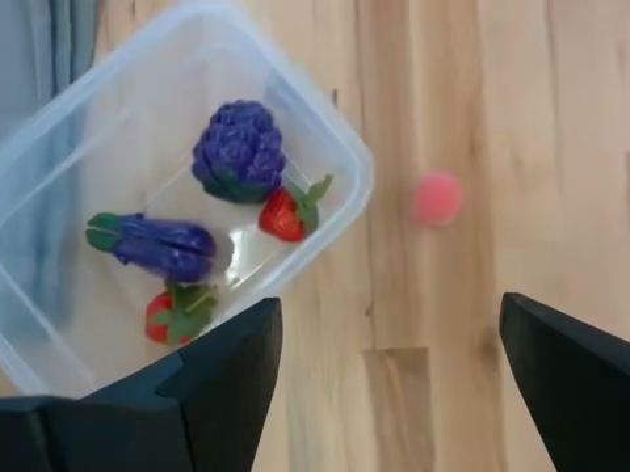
From the viewpoint of this photo, the point at (180, 113) is 27 cm away.
In camera coordinates, the point at (20, 184) has a depth of 26 cm.
The straight-line distance between the point at (20, 184) and the point at (629, 91) is 37 cm.
The actual distance between the point at (32, 33) and the point at (561, 275) is close to 35 cm.
The camera sees the point at (75, 201) at a depth of 27 cm.
